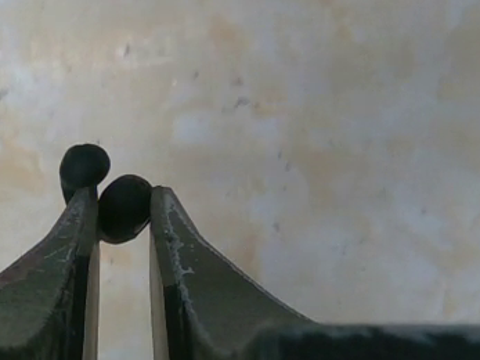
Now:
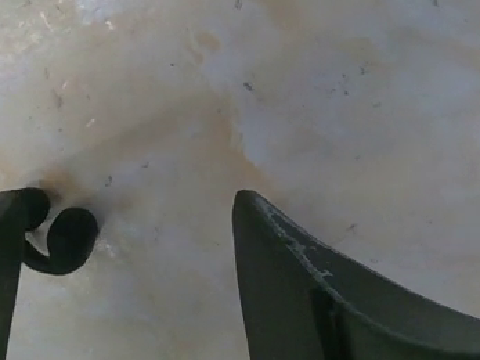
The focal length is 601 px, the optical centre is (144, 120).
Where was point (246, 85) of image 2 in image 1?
[275, 225]
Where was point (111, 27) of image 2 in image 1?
[193, 152]
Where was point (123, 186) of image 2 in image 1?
hidden
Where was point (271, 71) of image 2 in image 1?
[296, 221]
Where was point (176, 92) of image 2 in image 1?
[224, 213]
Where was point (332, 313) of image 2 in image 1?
on the gripper
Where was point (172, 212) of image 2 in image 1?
hidden
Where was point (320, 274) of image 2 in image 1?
on the gripper
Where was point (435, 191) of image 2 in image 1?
hidden
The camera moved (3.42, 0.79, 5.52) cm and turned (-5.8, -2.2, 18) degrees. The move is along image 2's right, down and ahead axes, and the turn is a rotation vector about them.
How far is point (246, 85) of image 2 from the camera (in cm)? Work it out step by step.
In image 1: (275, 225)
Lens distortion: small
Corrected for the turn = (275, 225) rotated by (5.8, 2.2, -18) degrees = (314, 116)
Shift in x = 314 - 246 = 68 px
Pixels from centre = 314 - 144 = 170 px
Depth = (focal length × move right - pixels from centre × move ahead) / shift = (601 × 3.42 - 170 × 5.52) / 68 = (2055.42 - 938.4) / 68 = 1117.02 / 68 = 16.4 cm
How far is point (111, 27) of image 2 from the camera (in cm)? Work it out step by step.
In image 1: (193, 152)
Lens distortion: small
Corrected for the turn = (193, 152) rotated by (5.8, 2.2, -18) degrees = (214, 72)
Shift in x = 214 - 111 = 103 px
Pixels from centre = 214 - 144 = 70 px
Depth = (focal length × move right - pixels from centre × move ahead) / shift = (601 × 3.42 - 70 × 5.52) / 103 = (2055.42 - 386.4) / 103 = 1669.02 / 103 = 16.2 cm
